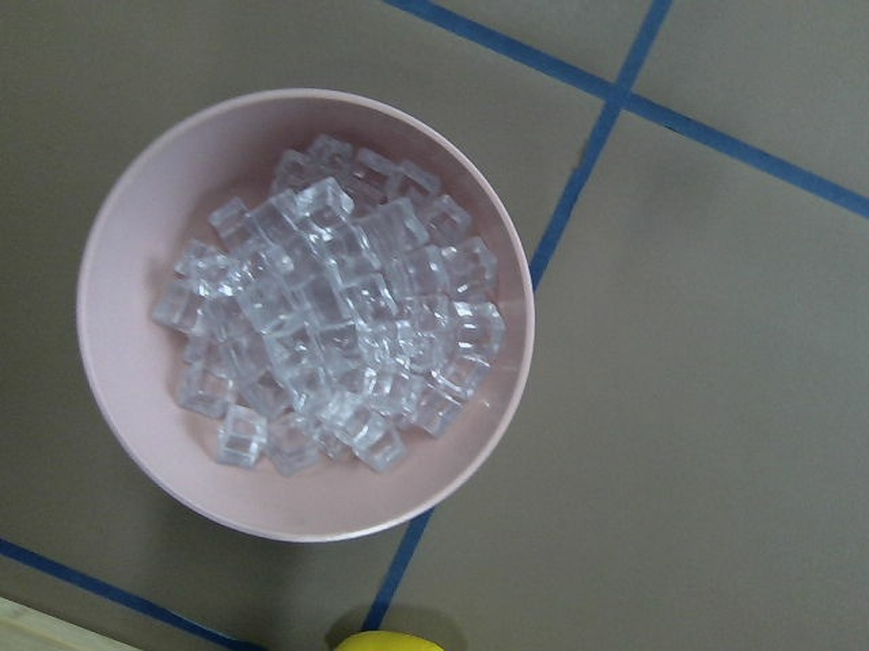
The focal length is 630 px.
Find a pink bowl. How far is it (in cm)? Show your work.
Pixel: (222, 155)
Edge pixels: (78, 315), (532, 315)
Span in the image = 532 − 78 = 454 px
Real span ≈ 20.2 cm
Depth = focal length × real span / span in the image = 630 × 20.2 / 454 = 28.0 cm
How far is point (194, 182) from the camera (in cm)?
30.7
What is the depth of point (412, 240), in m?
0.310
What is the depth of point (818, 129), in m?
0.354
